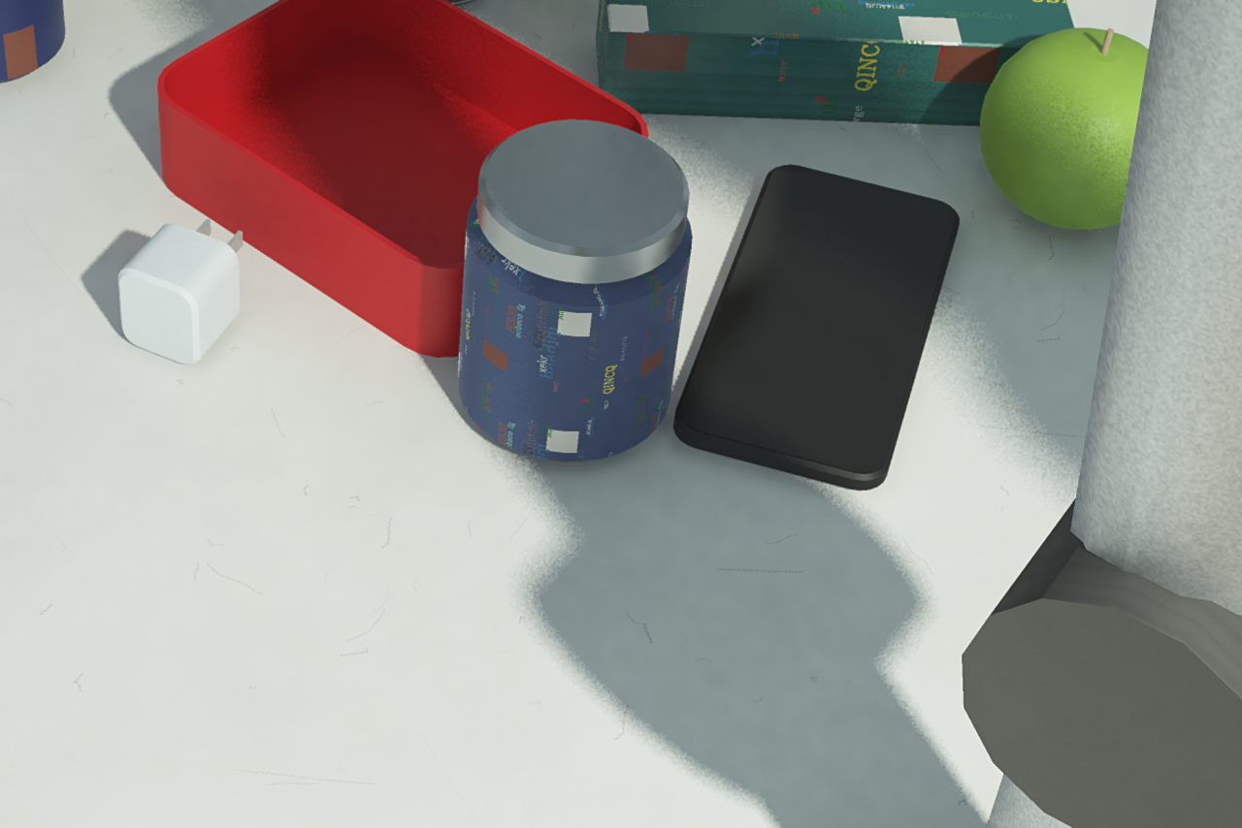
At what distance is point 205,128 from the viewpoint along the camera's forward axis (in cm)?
87.4

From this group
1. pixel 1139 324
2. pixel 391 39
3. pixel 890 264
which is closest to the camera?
pixel 1139 324

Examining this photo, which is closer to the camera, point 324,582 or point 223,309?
point 324,582

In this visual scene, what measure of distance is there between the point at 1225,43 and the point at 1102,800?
191 mm

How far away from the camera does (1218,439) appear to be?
49.3 cm

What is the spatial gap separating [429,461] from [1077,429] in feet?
0.74

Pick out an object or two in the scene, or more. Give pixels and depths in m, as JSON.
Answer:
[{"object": "tray", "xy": [362, 143], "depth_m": 0.936}, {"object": "phone", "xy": [820, 328], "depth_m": 0.878}]

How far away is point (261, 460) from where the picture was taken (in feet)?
2.69

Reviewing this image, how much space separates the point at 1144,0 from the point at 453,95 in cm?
30.6

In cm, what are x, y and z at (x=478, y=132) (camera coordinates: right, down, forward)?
(-5.4, -10.8, 94.7)

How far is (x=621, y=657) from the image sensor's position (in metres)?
0.77

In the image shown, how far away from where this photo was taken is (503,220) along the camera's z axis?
771mm

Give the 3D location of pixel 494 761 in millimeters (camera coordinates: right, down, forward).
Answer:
(-38, 104, 741)

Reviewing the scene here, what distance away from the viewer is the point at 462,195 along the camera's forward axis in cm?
92.0

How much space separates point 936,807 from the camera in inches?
29.29

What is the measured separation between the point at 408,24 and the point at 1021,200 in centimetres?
24.4

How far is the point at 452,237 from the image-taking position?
2.963 ft

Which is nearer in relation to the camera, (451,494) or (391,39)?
(451,494)
